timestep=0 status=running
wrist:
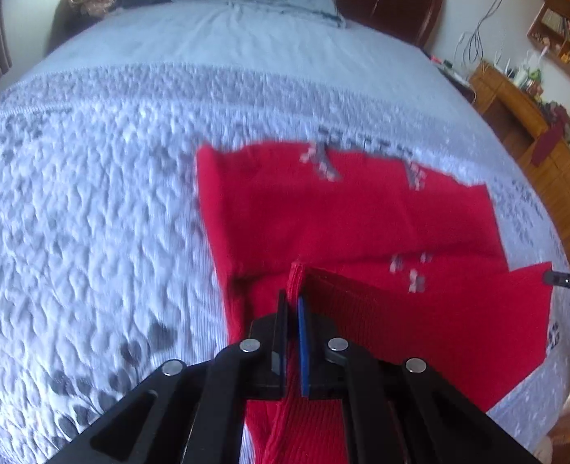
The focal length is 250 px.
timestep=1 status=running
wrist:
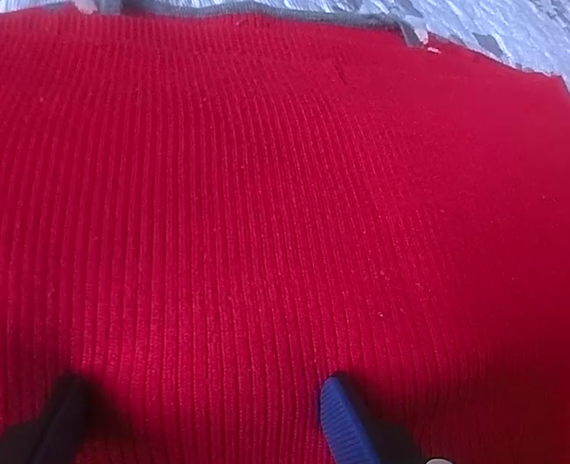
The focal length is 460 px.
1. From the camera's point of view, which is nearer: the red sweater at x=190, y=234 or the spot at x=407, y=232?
The red sweater at x=190, y=234
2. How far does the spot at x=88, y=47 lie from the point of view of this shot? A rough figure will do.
Approx. 16 centimetres
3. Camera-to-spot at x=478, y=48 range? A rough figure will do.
Approx. 27 centimetres
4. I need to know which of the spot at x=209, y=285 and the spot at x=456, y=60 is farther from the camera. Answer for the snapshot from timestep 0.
The spot at x=456, y=60
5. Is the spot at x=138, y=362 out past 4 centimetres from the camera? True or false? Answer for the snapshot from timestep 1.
True
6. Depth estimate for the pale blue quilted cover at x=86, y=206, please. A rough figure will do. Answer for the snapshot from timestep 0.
Approx. 20 centimetres
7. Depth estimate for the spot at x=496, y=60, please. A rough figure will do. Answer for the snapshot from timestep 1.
Approx. 26 centimetres
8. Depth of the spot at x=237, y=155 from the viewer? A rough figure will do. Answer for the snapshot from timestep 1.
Approx. 14 centimetres
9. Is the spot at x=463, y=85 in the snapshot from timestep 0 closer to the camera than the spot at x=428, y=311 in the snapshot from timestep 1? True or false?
False
